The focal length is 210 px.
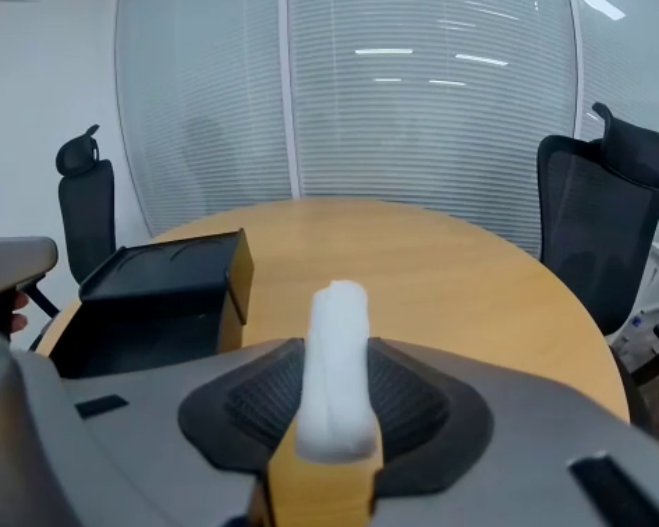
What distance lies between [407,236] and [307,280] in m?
0.260

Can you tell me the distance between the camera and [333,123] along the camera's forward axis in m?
0.624

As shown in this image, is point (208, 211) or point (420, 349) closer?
point (420, 349)

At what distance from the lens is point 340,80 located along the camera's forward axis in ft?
1.768

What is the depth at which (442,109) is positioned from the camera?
52.2cm

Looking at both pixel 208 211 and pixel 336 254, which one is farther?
pixel 208 211

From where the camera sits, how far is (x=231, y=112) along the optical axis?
66.0 centimetres

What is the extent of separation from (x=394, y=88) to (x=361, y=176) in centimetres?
31.8

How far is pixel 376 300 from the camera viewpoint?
0.296 meters

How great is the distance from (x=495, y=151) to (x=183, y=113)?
4.150 ft

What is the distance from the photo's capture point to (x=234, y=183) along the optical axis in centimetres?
82.9

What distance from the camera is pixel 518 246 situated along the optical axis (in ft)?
2.293

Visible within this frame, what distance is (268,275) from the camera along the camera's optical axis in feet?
1.174

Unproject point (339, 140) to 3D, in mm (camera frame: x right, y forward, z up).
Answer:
(32, 652, 422)

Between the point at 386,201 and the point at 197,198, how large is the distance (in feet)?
2.920

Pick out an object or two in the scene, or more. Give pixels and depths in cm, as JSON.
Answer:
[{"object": "small white roll", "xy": [335, 356], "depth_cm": 11.1}]

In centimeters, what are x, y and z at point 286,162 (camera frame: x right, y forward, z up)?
(-16.5, 73.3, 37.8)

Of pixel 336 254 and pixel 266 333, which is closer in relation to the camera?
pixel 266 333
